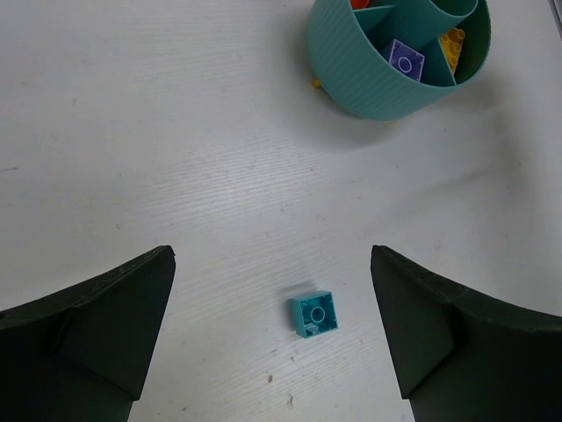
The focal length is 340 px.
- estimated depth of the table at (x=131, y=132): 274 millimeters.
- point (x=281, y=42) distance from the purple brick at (x=406, y=61): 123 millimeters.
- point-to-point distance the table at (x=131, y=132)–point (x=435, y=225): 313 millimeters.
- d(point (x=261, y=78), point (x=13, y=294)): 261 millimeters.
